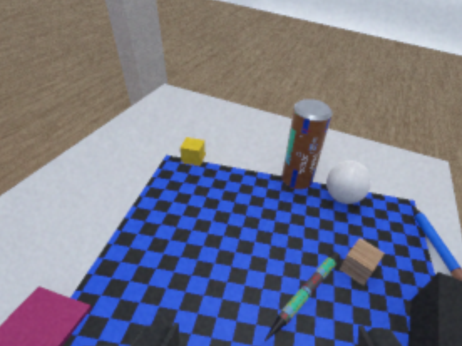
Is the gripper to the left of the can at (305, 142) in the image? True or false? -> true
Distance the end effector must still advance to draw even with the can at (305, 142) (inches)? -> 12 inches
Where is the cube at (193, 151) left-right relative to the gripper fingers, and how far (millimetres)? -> 124 millimetres to the left
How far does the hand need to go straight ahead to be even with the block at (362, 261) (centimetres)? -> 22 centimetres
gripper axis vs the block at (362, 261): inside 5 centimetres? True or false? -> false
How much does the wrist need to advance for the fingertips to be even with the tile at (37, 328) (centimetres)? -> 15 centimetres
